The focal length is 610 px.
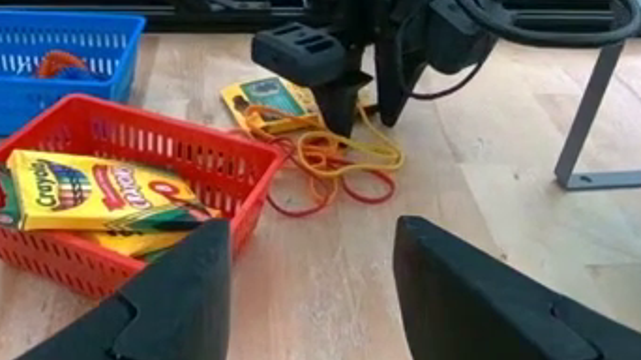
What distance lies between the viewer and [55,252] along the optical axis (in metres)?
0.30

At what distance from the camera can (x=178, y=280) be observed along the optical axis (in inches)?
3.06

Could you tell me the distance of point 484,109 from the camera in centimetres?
51.3

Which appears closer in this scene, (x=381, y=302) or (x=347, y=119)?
(x=381, y=302)

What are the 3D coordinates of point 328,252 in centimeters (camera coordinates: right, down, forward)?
(0.4, 4.2, 36.9)

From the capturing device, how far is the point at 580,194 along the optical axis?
0.43 m

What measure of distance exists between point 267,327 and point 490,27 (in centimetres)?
19.7

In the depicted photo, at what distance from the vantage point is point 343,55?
14.68 inches

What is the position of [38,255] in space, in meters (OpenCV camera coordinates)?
(-0.149, 0.040, 0.309)

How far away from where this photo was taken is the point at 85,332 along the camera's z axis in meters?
0.06

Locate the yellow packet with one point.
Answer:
[105, 195]

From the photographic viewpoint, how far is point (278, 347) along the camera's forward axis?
312mm

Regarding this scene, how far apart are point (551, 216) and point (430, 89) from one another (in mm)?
164

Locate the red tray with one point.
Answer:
(240, 179)

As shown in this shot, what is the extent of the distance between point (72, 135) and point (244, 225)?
0.14 metres

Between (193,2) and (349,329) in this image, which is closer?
(349,329)

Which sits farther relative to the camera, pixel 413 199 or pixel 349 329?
pixel 413 199

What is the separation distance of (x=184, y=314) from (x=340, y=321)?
270mm

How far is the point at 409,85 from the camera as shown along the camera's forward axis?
45.2 cm
